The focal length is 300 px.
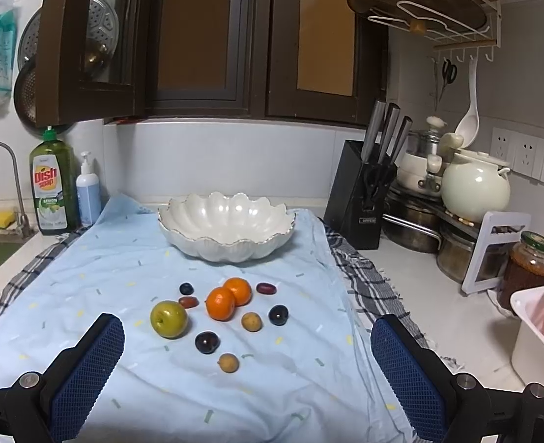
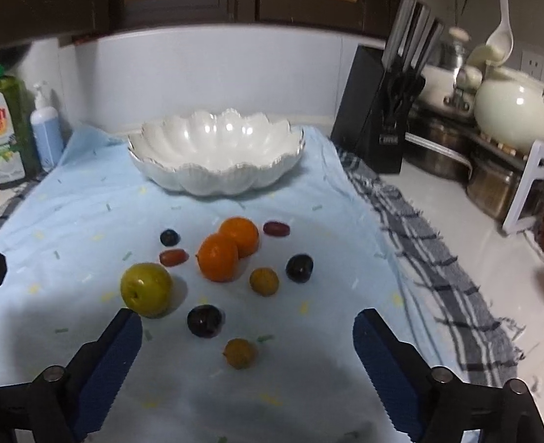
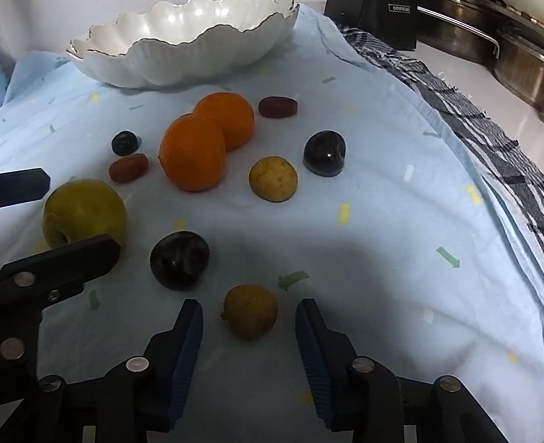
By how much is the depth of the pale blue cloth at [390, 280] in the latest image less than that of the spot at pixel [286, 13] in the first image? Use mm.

536 millimetres

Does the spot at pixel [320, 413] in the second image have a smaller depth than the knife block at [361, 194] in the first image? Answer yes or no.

Yes

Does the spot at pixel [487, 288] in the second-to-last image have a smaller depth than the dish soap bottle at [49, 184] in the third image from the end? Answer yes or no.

Yes

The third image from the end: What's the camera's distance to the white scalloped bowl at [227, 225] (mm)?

701 millimetres

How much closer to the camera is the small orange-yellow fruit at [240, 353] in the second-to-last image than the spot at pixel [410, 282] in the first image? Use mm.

329 millimetres

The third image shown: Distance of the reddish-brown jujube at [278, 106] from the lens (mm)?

230 millimetres

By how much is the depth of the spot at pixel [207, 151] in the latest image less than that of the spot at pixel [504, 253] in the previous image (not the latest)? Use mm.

202 millimetres

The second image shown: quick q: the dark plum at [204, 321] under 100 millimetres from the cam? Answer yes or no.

No

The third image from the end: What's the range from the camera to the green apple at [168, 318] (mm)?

342 millimetres

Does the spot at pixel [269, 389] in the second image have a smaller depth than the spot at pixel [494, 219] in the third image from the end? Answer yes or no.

Yes

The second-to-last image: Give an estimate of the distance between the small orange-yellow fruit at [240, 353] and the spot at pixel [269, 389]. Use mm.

36 millimetres

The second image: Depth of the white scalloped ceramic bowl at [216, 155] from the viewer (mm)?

539 millimetres

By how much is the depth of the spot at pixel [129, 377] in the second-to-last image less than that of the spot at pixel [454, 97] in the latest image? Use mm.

89 millimetres

